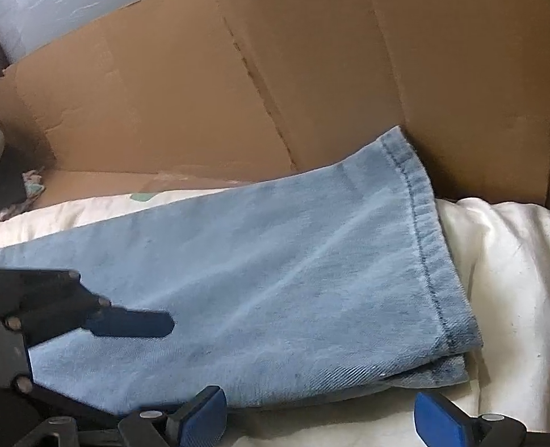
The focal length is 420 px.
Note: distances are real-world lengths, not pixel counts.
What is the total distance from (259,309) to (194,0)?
27.3 centimetres

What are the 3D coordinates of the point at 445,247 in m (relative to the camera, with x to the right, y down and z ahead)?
(0.096, 0.012, 0.227)

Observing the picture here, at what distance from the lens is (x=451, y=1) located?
20.9cm

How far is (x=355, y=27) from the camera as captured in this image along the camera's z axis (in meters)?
0.258

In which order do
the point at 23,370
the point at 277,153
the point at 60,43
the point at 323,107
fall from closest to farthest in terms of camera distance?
the point at 23,370 → the point at 323,107 → the point at 277,153 → the point at 60,43

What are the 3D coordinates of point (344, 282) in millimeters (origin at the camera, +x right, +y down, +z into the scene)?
(43, 36, 262)

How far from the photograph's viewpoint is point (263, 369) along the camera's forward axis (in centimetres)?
23.4

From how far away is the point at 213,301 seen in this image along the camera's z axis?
29.9 centimetres

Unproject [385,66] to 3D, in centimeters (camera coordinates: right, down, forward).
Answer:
(7.1, -11.0, 27.1)

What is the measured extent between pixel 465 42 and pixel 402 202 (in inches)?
4.73

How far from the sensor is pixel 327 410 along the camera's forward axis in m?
0.212

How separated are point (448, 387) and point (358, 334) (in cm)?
5.7

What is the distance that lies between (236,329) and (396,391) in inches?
4.43

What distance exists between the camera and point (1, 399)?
15.2cm

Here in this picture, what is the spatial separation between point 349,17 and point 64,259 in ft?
1.133

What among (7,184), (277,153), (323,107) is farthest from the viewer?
(7,184)

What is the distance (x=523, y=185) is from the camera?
0.276m

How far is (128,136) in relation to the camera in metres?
0.519

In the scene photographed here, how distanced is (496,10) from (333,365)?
22.2cm

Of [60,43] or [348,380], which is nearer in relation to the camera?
[348,380]

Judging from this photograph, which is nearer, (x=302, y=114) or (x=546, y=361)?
(x=546, y=361)

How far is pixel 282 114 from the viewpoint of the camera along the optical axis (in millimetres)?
357

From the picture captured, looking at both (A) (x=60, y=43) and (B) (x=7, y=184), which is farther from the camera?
(B) (x=7, y=184)
